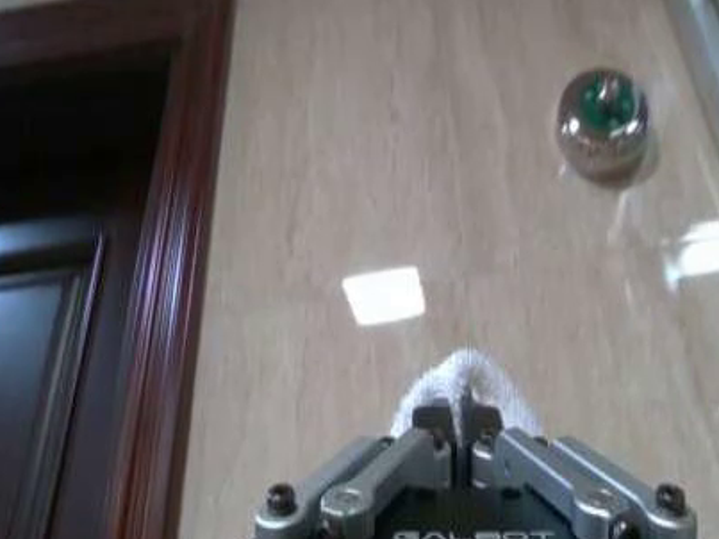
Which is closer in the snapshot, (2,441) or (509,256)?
(509,256)

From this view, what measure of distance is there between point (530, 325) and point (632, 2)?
0.34 meters

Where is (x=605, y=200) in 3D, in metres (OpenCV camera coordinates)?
(0.236, -0.049, 0.528)

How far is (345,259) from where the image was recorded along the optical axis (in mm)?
556

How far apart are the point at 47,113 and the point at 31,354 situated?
223 mm

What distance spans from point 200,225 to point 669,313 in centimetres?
44.1

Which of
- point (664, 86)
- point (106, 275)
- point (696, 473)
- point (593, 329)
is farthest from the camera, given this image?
point (106, 275)

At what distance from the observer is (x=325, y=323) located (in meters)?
0.53

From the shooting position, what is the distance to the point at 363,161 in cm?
59.9

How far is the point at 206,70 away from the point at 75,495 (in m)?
0.36

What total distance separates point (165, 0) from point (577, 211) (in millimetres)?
528

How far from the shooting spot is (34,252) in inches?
30.18

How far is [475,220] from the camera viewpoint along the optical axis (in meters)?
0.55

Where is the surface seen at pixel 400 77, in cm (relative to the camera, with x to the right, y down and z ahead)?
(4.8, -16.0, 63.9)

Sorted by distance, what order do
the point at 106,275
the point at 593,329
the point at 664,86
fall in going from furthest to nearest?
the point at 106,275, the point at 664,86, the point at 593,329

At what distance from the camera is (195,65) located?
0.68m

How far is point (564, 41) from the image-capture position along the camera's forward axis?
616 mm

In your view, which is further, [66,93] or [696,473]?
[66,93]

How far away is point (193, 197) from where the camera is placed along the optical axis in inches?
23.84

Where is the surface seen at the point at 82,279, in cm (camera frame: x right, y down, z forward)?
(-32.5, 0.7, 73.6)

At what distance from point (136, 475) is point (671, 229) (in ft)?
1.60

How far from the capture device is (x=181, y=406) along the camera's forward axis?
51.4 cm
